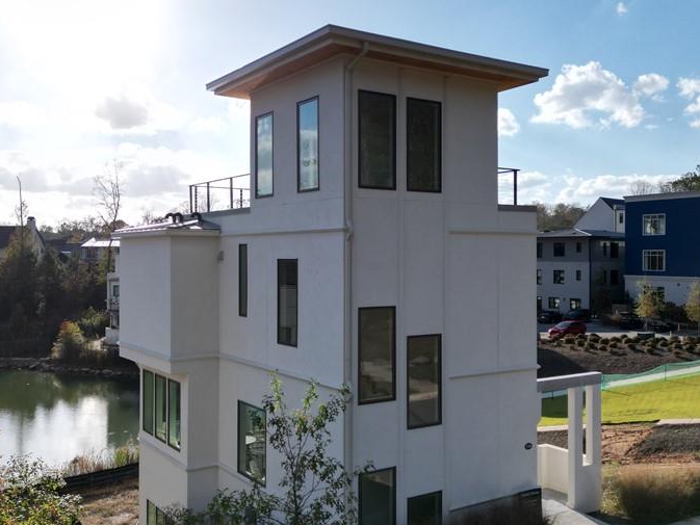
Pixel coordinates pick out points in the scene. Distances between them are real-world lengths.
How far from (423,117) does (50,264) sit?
57177 millimetres

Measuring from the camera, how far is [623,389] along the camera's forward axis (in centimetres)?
2752

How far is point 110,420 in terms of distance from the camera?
3748 centimetres

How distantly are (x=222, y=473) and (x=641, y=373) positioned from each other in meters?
21.5

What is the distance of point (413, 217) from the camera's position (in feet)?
38.5

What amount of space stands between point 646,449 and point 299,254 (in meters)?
12.0

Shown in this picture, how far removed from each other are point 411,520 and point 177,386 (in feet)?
20.8

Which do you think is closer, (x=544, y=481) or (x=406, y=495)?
(x=406, y=495)

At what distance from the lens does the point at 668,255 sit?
164 feet

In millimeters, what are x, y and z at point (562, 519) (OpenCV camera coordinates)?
(4045, 4890, 12735)

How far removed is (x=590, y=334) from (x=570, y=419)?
29.8m

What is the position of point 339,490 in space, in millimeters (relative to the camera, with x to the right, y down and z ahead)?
(-162, 3694, 11006)

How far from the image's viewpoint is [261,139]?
13.7 m

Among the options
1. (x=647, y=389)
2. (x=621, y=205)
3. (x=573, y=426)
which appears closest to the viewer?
(x=573, y=426)

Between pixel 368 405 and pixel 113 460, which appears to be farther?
pixel 113 460

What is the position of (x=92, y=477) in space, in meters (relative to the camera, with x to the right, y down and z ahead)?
(-9.10, 7.61, 24.36)

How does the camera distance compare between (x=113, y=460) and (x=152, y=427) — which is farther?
(x=113, y=460)

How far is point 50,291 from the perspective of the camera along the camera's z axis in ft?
200

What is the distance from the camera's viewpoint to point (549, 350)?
3688 cm

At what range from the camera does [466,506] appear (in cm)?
1213

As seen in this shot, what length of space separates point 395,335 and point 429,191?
2615 millimetres

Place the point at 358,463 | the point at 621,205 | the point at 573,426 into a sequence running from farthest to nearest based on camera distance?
the point at 621,205
the point at 573,426
the point at 358,463

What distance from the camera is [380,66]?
1141cm
